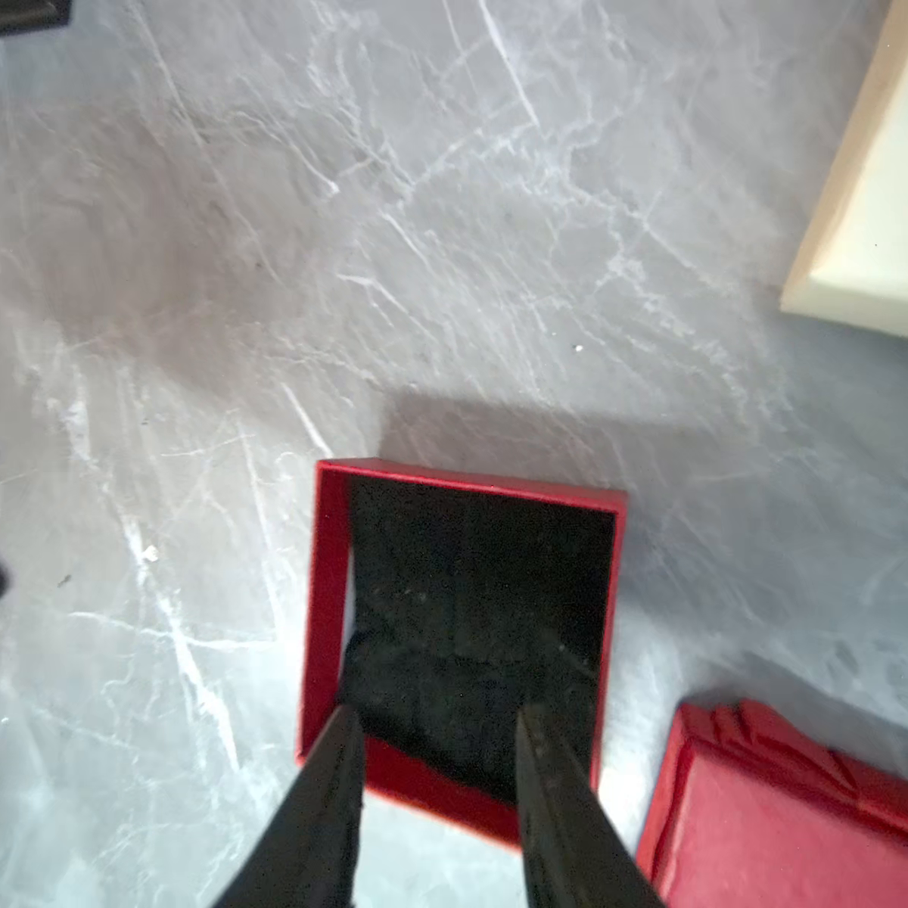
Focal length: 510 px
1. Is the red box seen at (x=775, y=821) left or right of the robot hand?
Right.
